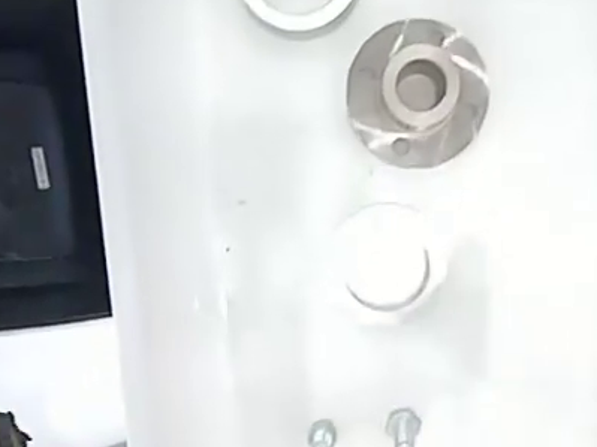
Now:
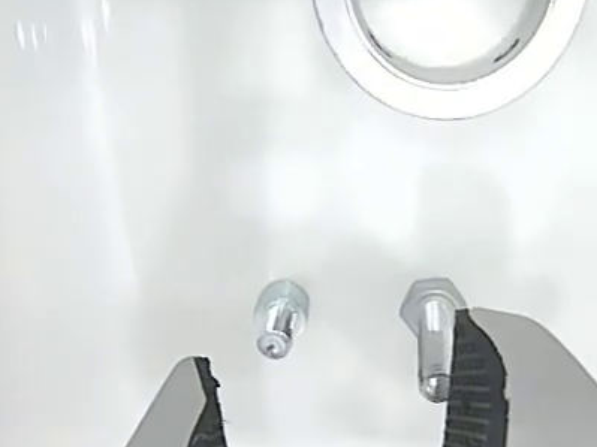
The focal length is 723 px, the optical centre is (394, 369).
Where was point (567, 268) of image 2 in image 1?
[470, 395]
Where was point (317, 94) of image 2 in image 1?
[331, 326]
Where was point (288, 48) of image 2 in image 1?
[315, 307]
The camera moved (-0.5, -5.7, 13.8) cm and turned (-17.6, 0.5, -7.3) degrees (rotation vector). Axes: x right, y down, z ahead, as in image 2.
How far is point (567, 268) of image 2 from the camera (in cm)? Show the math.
Match in image 1: (470, 395)
Lens distortion: small
Corrected for the turn = (470, 395) rotated by (17.6, -0.5, 7.3) degrees = (477, 178)
Disparity in x = 477 − 567 = -90 px
Pixels from centre = 477 − 394 = 83 px
Depth = (focal length × move right − pixels from centre × move ahead) / disparity = (723 × (-0.5) − 83 × 13.8) / (-90) = (-361.5 − 1145.4) / (-90) = -1506.9 / (-90) = 16.7 cm
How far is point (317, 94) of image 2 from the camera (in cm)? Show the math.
Match in image 1: (331, 326)
Lens distortion: small
Corrected for the turn = (331, 326) rotated by (17.6, -0.5, 7.3) degrees = (341, 83)
Disparity in x = 341 − 317 = 24 px
Pixels from centre = 341 − 394 = -53 px
Depth = (focal length × move right − pixels from centre × move ahead) / disparity = (723 × (-0.5) − (-53) × 13.8) / 24 = (-361.5 − (-731.4)) / 24 = 369.9 / 24 = 15.4 cm
